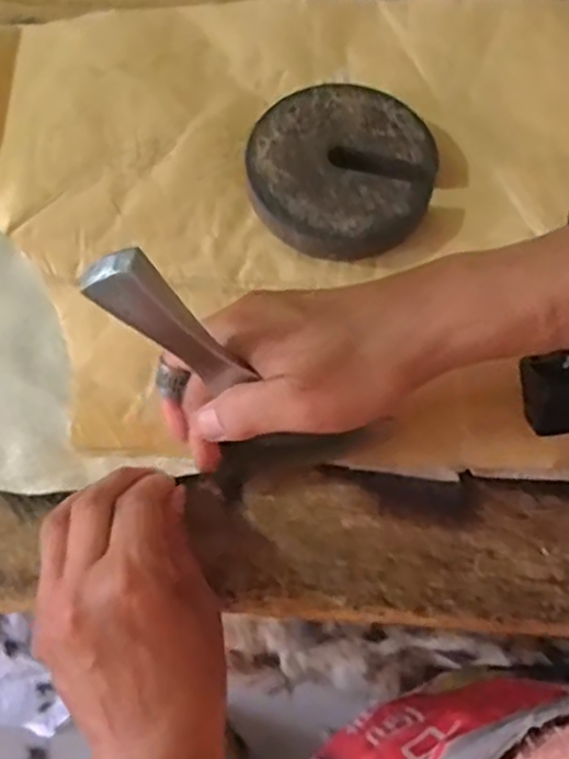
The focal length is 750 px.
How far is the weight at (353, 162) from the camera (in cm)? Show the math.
Endpoints: (246, 171), (438, 171)
True size ≈ 10.2 cm
Apparent size = 438 − 246 = 192 px
Depth = focal length × true size / apparent size = 750 × 10.2 / 192 = 39.8 cm
